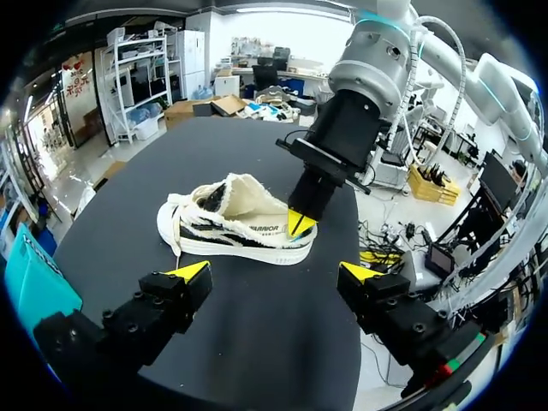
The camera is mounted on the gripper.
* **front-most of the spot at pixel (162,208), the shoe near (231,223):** The shoe near (231,223).
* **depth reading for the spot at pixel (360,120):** 17 cm.
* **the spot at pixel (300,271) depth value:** 26 cm.
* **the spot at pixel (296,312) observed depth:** 21 cm.
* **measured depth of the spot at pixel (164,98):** 269 cm.
